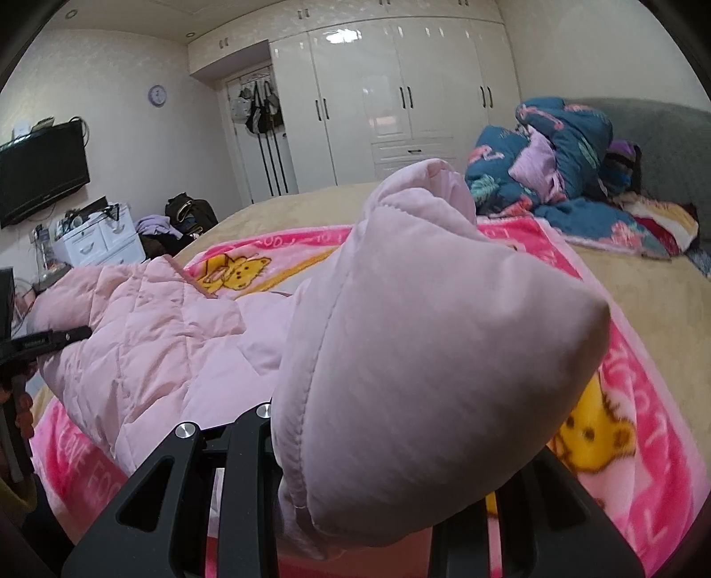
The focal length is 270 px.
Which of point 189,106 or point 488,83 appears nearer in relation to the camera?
point 488,83

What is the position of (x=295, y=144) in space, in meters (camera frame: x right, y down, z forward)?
(-0.576, -1.467, 2.389)

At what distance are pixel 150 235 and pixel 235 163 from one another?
6.823 ft

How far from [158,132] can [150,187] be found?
582mm

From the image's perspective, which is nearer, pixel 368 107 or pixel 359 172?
pixel 368 107

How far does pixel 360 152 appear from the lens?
7.874 feet

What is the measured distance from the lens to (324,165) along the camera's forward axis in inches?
98.22

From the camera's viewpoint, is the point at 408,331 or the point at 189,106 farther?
the point at 189,106

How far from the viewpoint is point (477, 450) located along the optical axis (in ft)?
0.14

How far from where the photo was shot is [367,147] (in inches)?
93.37

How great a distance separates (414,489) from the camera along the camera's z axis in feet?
0.15

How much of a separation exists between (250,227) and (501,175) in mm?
1010

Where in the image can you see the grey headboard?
(658,129)

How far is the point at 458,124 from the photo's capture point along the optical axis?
2131 millimetres

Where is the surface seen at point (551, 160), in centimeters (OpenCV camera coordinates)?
(69.7, -46.2, 68.9)

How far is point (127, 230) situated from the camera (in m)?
1.26

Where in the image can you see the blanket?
(622, 427)

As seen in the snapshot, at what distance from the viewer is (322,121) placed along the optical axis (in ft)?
7.39

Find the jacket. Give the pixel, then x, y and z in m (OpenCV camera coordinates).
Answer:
(436, 369), at (0.015, 0.015, 0.048)

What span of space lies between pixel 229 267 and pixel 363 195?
0.83 meters
